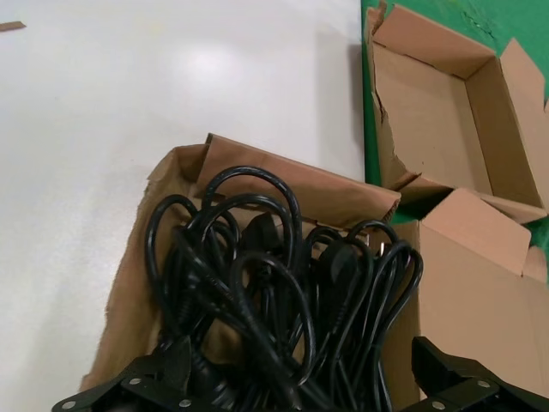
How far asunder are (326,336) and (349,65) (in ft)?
1.10

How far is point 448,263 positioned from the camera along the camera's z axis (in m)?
0.32

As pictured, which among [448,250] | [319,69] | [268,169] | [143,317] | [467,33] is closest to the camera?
[143,317]

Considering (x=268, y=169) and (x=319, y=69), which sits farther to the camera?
(x=319, y=69)

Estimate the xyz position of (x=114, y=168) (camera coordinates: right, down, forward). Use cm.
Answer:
(-13.4, -3.3, 27.6)

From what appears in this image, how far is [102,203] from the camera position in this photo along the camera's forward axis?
0.863 feet

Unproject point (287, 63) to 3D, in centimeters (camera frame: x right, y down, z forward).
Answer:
(1.3, -16.9, 39.0)

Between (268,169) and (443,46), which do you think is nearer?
(268,169)

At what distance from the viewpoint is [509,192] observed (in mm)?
405

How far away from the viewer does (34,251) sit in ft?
0.77

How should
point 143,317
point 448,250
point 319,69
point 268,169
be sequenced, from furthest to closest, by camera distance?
point 319,69, point 448,250, point 268,169, point 143,317

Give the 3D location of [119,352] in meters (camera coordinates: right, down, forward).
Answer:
(-0.094, 0.086, 0.199)

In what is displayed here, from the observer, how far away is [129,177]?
0.913 feet

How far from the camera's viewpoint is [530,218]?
14.53 inches

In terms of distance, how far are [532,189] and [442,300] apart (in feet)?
0.66

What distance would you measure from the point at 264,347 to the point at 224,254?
78 mm

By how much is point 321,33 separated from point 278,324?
370mm

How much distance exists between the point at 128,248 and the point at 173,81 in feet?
0.62

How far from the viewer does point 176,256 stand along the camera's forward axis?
0.786 feet

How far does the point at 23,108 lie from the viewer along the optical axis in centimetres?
27.0

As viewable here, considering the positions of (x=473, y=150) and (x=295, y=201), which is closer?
(x=295, y=201)

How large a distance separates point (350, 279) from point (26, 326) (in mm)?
222

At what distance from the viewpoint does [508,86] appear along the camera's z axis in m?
0.44
